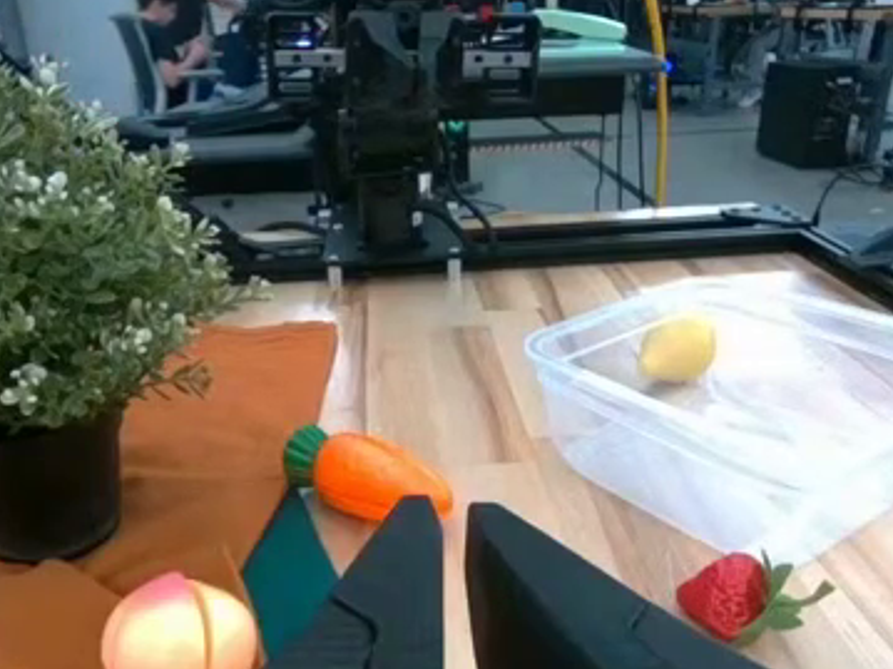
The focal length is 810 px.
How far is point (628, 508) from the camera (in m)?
0.394
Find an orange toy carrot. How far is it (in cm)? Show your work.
Location: (359, 468)
Endpoints: (355, 516), (381, 441)
Apparent size = √((381 - 355)² + (516 - 441)²) = 79 px
Actual size ≈ 3.9 cm
Depth = focal length × actual size / apparent size = 810 × 3.9 / 79 = 40.0 cm
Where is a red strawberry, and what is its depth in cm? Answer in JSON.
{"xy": [737, 603], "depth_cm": 30.1}
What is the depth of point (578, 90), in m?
0.993
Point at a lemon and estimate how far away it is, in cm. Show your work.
Location: (680, 341)
Endpoints: (640, 349), (715, 349)
Apparent size = 715 - 640 = 75 px
Actual size ≈ 4.7 cm
Depth = focal length × actual size / apparent size = 810 × 4.7 / 75 = 50.8 cm
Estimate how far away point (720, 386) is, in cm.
49.7
